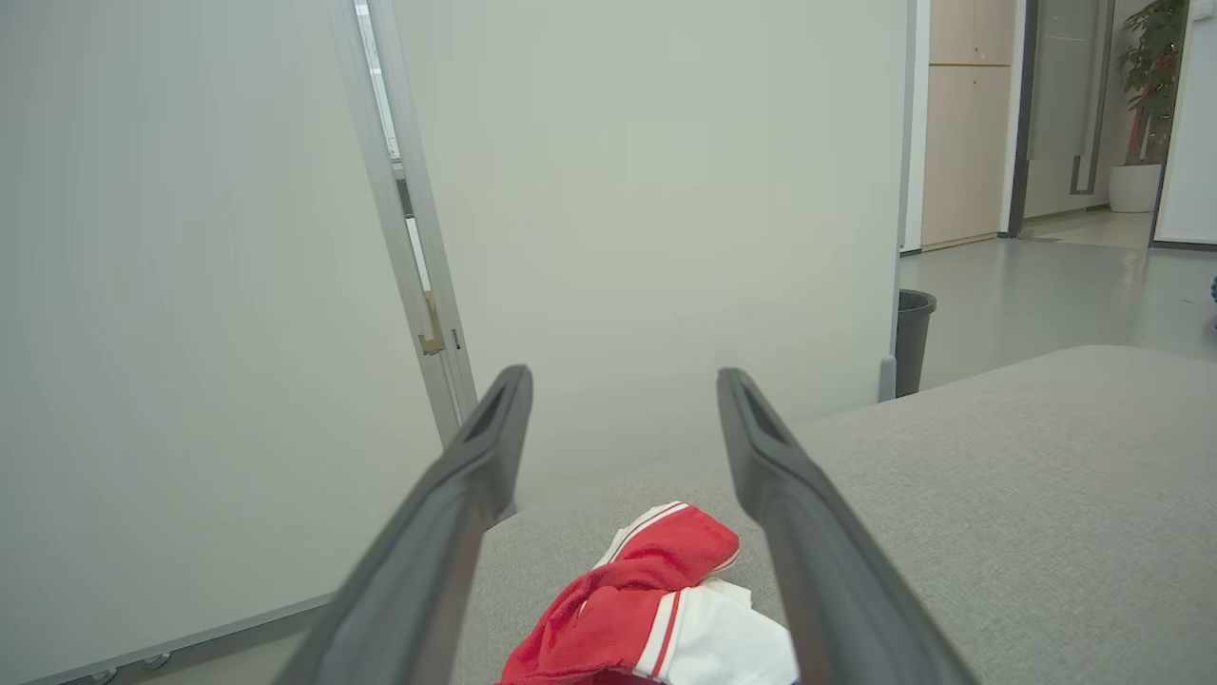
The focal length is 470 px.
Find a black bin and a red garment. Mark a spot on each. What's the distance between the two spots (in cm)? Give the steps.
Black bin: pixel (918, 303), depth: about 124.5 cm
Red garment: pixel (606, 621), depth: about 28.8 cm
Difference in the image plane: about 88.9 cm
Depth difference = 124.5 - 28.8 = 95.7 cm
Distance = sqrt(difference in the image plane^2 + depth difference^2) = sqrt(88.9^2 + 95.7^2) = 130.6 cm
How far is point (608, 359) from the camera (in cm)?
88.8
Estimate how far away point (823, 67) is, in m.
0.869
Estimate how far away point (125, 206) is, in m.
0.598
